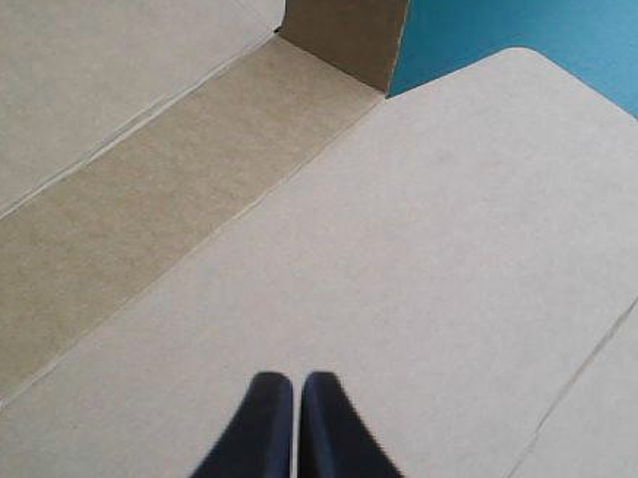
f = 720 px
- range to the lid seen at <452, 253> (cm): 40.4
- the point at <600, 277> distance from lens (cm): 40.6
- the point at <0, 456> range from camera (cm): 30.8
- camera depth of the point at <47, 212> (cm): 38.9
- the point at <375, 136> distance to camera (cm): 45.4
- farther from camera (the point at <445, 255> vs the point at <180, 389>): point at <445, 255>
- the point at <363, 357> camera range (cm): 35.9
